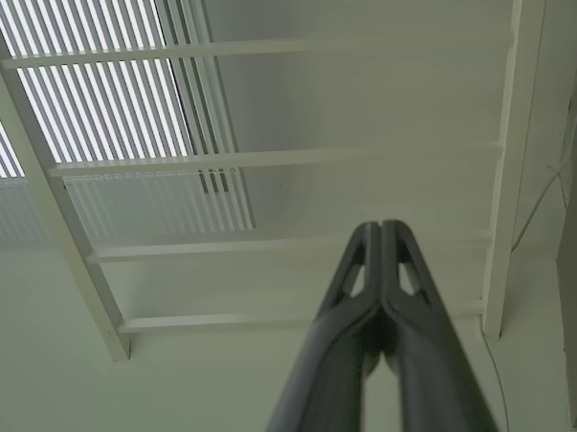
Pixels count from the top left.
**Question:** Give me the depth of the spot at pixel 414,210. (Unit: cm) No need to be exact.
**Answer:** 104 centimetres.

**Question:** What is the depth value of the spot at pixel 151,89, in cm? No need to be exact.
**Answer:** 84 centimetres.

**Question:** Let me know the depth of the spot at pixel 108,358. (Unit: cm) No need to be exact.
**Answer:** 109 centimetres.

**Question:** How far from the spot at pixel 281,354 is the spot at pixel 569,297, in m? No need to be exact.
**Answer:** 0.61 metres.

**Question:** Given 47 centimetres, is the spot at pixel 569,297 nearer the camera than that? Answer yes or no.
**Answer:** No.

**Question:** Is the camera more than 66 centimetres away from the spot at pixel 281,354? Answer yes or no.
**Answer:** Yes.

